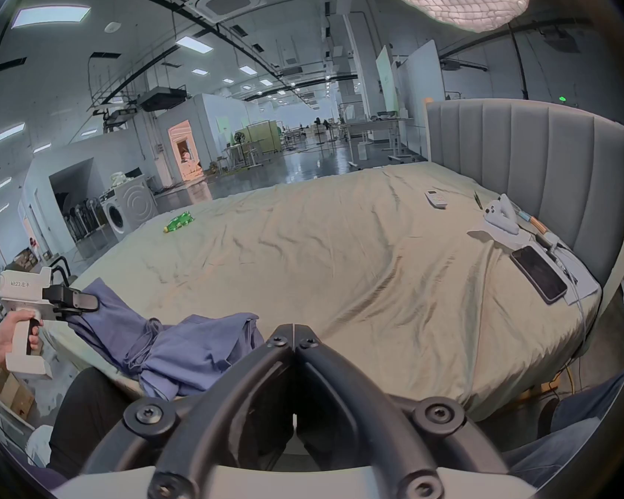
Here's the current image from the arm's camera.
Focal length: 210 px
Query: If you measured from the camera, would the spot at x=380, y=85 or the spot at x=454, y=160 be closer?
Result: The spot at x=454, y=160.
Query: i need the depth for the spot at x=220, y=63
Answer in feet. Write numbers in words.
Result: Sixteen feet.
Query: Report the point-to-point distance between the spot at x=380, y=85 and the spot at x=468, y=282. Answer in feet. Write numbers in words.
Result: Twenty feet.
